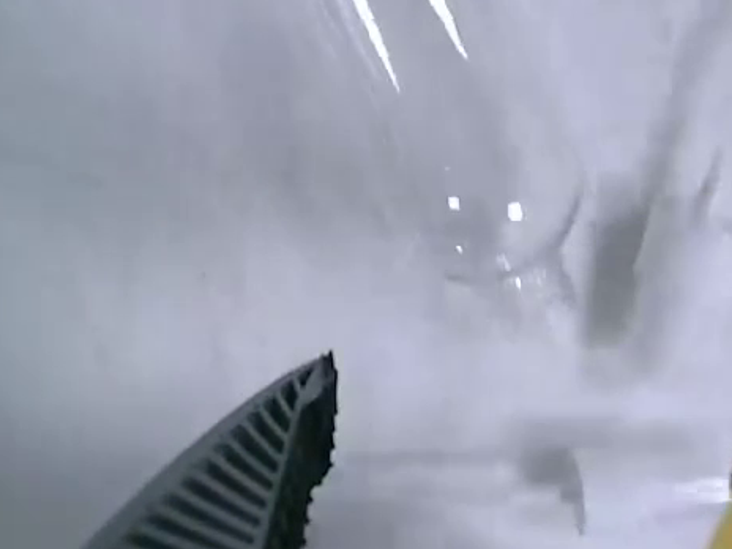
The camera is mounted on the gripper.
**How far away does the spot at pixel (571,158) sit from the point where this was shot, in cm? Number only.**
16.7

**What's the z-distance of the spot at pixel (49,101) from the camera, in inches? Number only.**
6.9

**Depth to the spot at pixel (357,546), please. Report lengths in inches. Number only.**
7.8

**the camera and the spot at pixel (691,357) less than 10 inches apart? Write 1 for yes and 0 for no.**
1

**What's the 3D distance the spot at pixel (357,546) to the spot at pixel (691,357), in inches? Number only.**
4.0

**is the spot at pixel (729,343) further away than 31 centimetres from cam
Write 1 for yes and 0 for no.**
0

